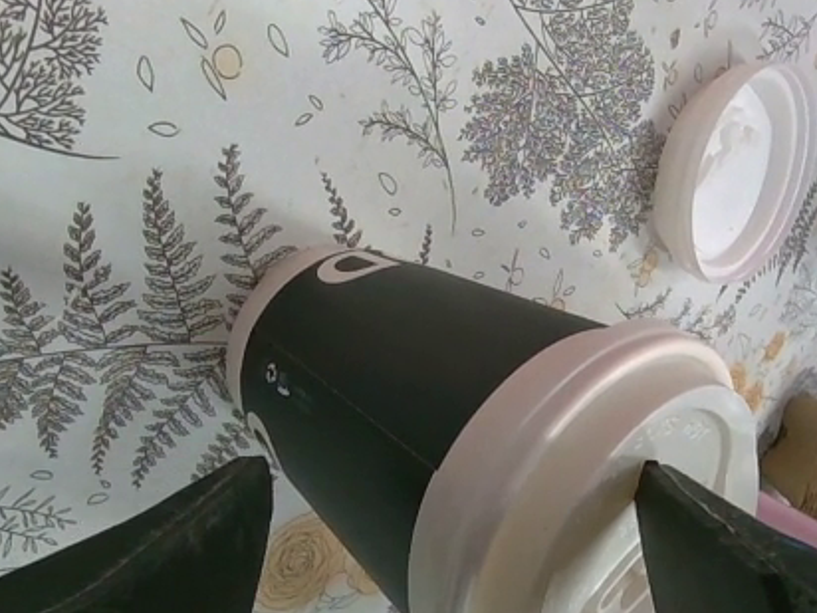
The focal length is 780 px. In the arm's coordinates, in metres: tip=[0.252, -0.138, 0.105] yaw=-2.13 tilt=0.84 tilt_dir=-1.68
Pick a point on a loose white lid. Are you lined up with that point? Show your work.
Loose white lid: pixel (738, 171)
Where the gripper would land if lowered vertically: (325, 398)
Error right in the picture ≈ 0.240 m
Error up in the picture ≈ -0.001 m
Picture right, in the arm's axes = (cos(yaw), sin(yaw)) = (cos(-2.13), sin(-2.13)) = (-0.531, -0.848)
Picture up, in the arm's axes = (-sin(yaw), cos(yaw)) = (0.848, -0.531)
Move = error right × picture right + error up × picture up = 0.240 × (-0.531, -0.848) + (-0.001) × (0.848, -0.531) = (-0.128, -0.203) m
Target = tip + move = (0.252, -0.138) + (-0.128, -0.203) = (0.124, -0.341) m
Distance to move = √((-0.128)² + (-0.203)²) = 0.240 m
Lined up (within 0.02 m)? 0.240 ≥ 0.02, so no
